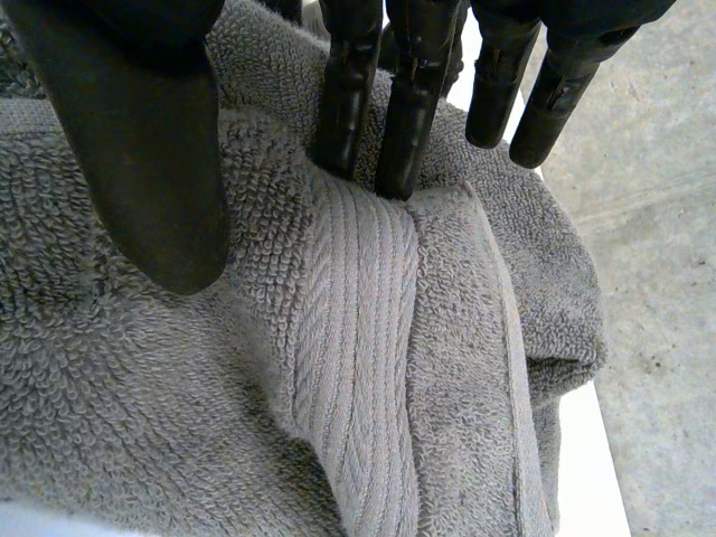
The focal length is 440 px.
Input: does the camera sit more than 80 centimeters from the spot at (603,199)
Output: nope
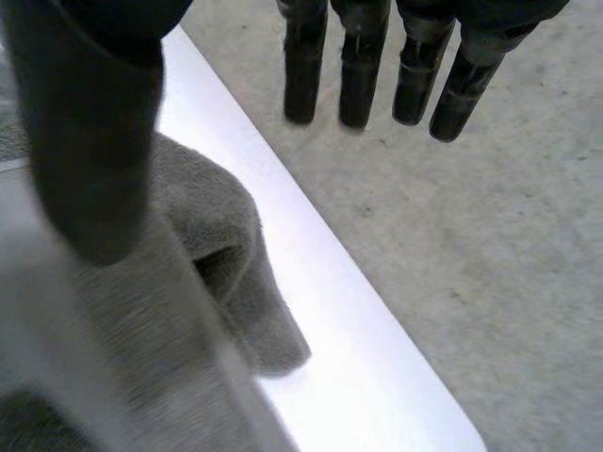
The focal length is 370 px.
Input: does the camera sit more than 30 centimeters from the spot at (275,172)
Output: yep
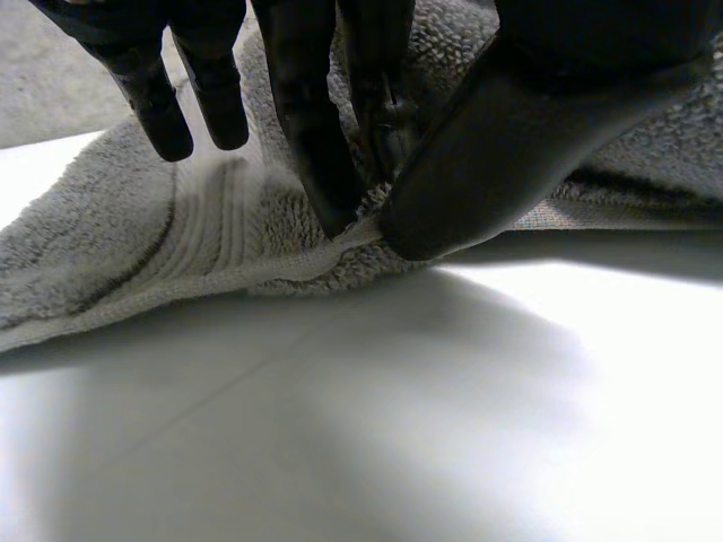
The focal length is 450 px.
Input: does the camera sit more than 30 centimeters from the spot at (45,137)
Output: yep
